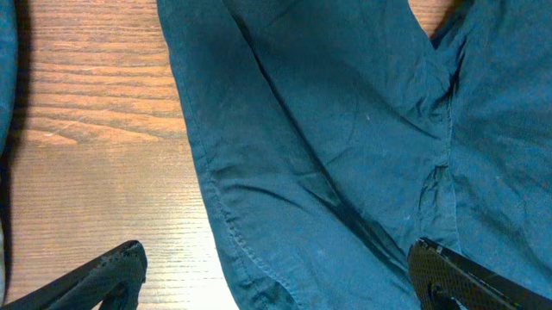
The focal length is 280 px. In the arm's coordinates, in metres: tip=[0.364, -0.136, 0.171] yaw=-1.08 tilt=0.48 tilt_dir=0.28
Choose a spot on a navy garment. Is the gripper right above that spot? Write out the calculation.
Navy garment: pixel (371, 127)
Going straight down, the gripper lands at: (256, 192)
Error right in the picture ≈ 0.115 m
Error up in the picture ≈ 0.066 m
Picture right, in the arm's axes = (cos(yaw), sin(yaw)) = (cos(-1.08), sin(-1.08)) = (0.471, -0.882)
Picture up, in the arm's axes = (-sin(yaw), cos(yaw)) = (0.882, 0.471)
Move = error right × picture right + error up × picture up = 0.115 × (0.471, -0.882) + 0.066 × (0.882, 0.471) = (0.112, -0.070) m
Target = tip + move = (0.364, -0.136) + (0.112, -0.070) = (0.476, -0.206) m
Distance to move = √(0.112² + (-0.070)²) = 0.132 m
Lined up (within 0.02 m)? 0.132 ≥ 0.02, so no
